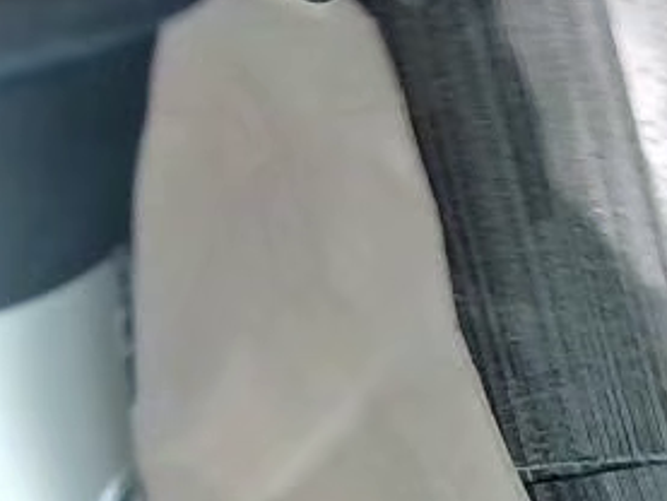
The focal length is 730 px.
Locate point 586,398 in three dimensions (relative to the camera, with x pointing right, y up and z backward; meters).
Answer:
(0.204, -0.118, -0.590)

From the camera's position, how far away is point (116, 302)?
9.0 centimetres

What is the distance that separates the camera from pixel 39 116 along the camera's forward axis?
0.064 meters

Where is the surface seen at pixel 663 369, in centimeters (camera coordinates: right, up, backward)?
(26.9, -9.6, -59.3)

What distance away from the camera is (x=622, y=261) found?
0.594m

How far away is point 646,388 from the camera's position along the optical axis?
0.593 metres

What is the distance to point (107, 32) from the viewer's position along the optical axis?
61mm

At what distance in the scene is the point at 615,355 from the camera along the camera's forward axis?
0.593 meters

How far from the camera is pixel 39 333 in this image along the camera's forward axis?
0.251ft

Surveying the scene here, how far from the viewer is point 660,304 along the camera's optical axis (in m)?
0.594

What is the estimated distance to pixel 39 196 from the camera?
0.069m
